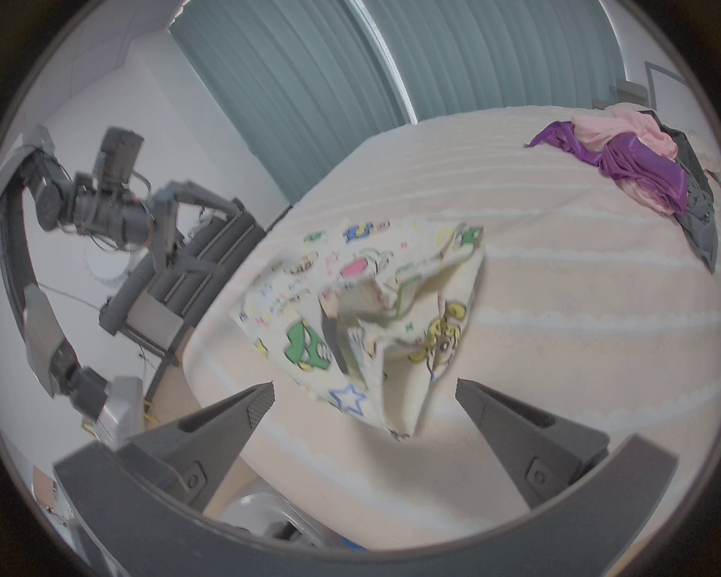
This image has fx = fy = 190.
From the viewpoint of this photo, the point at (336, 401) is 12.5 centimeters away.
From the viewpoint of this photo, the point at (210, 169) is 137.2 centimeters away.
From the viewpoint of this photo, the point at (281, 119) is 134.4 centimeters away.
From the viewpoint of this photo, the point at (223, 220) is 153.2 centimeters away.
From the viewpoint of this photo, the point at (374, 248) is 20.8 centimeters away.
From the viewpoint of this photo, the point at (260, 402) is 7.5 centimeters away.
